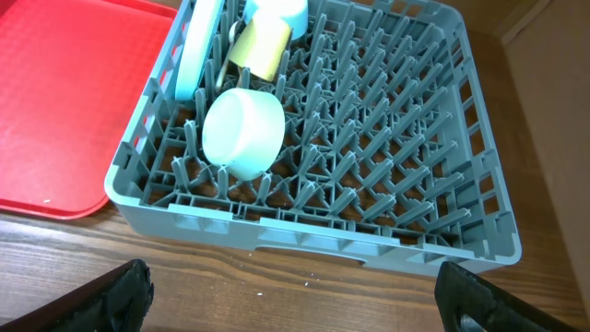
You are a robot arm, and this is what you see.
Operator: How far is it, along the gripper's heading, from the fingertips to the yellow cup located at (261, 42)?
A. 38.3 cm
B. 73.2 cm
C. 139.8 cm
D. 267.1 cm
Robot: A. 38.3 cm
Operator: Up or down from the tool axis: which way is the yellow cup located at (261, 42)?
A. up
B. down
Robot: A. up
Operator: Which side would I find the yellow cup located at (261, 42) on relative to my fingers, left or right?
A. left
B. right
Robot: A. left
